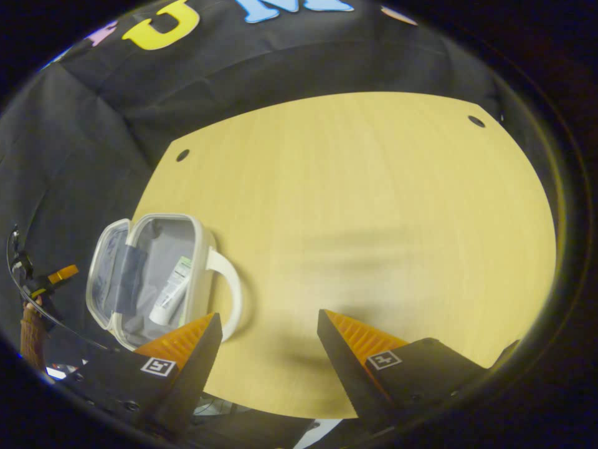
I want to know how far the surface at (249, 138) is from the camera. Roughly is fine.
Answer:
439 millimeters
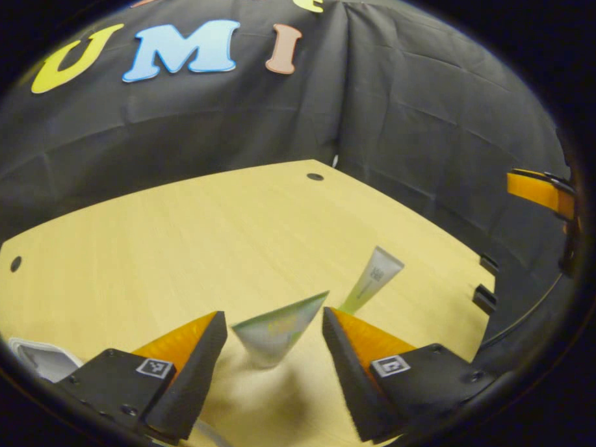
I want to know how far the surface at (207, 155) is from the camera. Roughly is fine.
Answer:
727 millimeters
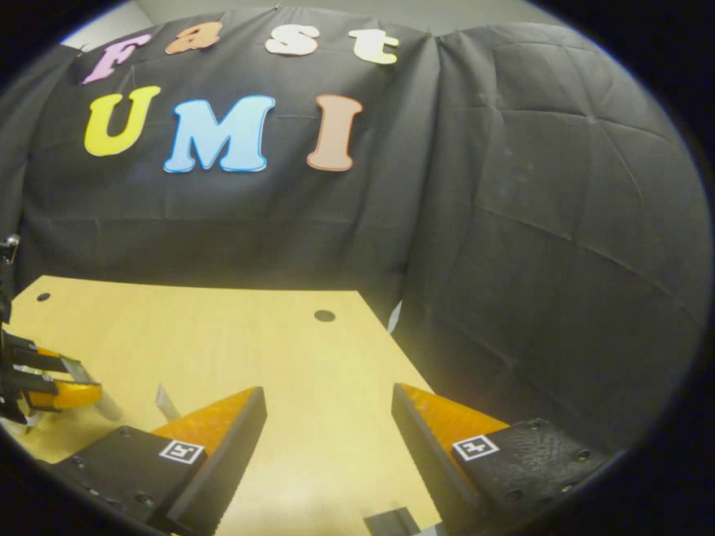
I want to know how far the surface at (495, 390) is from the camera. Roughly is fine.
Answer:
784 millimeters
